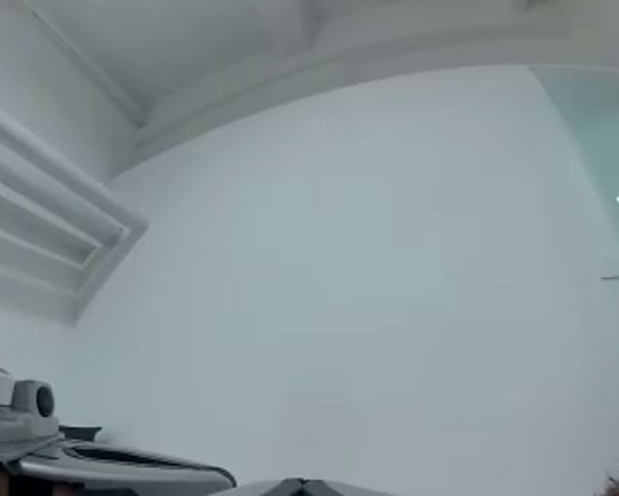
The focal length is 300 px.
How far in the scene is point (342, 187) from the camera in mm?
1178

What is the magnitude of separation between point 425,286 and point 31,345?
5.694 ft

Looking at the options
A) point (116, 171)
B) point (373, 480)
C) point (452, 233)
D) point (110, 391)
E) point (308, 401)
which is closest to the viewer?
point (373, 480)

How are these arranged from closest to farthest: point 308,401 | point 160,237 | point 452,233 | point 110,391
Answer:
point 308,401
point 452,233
point 110,391
point 160,237

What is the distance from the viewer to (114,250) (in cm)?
143.5

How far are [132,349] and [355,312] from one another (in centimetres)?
93.9

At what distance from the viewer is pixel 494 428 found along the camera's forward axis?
0.678 m

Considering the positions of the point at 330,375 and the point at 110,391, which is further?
the point at 110,391

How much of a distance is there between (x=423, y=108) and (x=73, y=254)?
184.8 cm

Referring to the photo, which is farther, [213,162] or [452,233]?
[213,162]

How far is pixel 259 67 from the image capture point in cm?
195.6

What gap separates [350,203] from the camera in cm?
113.5

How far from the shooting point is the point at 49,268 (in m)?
1.339

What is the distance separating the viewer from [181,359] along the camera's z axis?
1049mm

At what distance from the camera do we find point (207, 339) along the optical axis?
3.457ft

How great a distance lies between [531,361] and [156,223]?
158.6 centimetres

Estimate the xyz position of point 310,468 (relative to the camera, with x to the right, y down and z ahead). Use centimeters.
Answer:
(0.2, 65.3, 75.5)

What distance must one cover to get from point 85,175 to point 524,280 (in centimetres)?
166.8

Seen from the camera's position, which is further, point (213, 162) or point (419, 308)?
point (213, 162)

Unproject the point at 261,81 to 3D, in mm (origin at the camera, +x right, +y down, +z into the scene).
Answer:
(-284, -1030, 1882)

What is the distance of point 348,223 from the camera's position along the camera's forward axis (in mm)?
1100

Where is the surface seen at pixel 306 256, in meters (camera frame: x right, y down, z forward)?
(-0.011, 0.027, 1.087)

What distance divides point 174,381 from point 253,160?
0.976 metres
